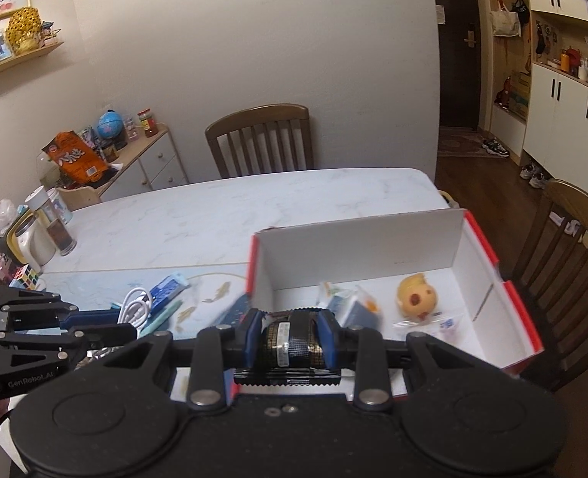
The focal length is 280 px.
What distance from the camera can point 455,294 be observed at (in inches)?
13.80

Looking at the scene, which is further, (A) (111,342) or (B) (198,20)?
(B) (198,20)

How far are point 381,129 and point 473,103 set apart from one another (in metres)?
2.048

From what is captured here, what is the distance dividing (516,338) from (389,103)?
114.2 centimetres

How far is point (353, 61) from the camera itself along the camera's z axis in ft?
3.262

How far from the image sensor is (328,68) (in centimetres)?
102.4

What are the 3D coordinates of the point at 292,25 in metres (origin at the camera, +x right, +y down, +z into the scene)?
(-0.004, -0.850, 0.909)

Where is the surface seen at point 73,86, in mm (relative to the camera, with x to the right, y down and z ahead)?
(-1035, -733, 897)

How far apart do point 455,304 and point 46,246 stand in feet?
3.190

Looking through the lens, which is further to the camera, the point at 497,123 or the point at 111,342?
the point at 497,123

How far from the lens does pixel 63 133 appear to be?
626 millimetres

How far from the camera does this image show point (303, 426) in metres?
0.047

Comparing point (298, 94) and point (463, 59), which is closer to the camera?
point (298, 94)

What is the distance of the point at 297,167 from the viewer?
4.241 feet

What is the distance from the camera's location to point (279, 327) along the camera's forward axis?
0.125m

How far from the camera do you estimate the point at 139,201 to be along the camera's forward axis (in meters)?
0.724

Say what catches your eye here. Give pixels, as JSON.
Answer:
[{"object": "white jug", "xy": [32, 239]}]

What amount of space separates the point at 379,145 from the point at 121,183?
110.9 cm
